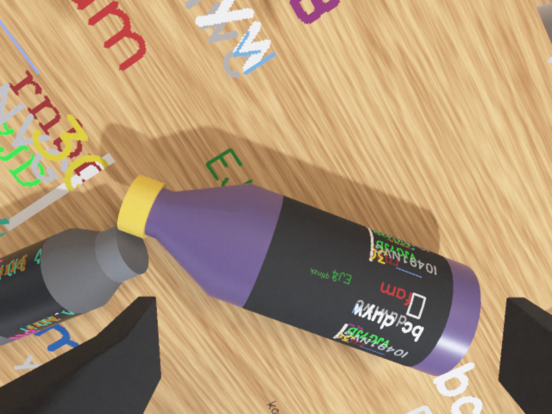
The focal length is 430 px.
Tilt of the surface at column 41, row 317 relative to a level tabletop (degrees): 30
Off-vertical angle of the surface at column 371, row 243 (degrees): 23
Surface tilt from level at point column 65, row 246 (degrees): 61
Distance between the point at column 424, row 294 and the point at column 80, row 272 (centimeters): 17.1
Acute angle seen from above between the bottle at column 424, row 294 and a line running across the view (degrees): 21
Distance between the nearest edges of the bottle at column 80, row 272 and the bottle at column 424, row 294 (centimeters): 0.5
